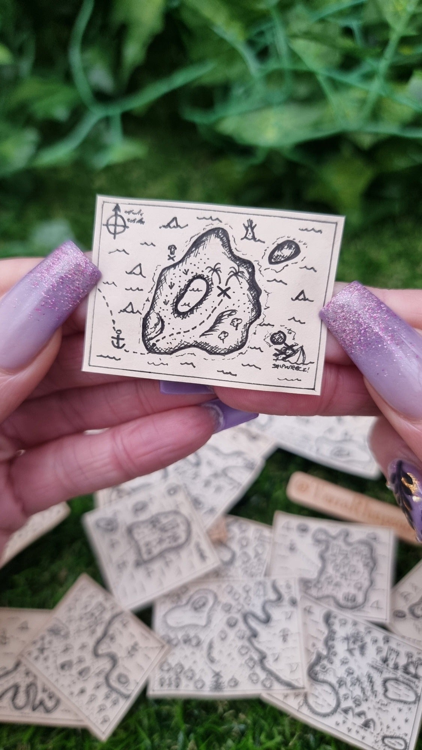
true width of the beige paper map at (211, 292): 5.3 cm
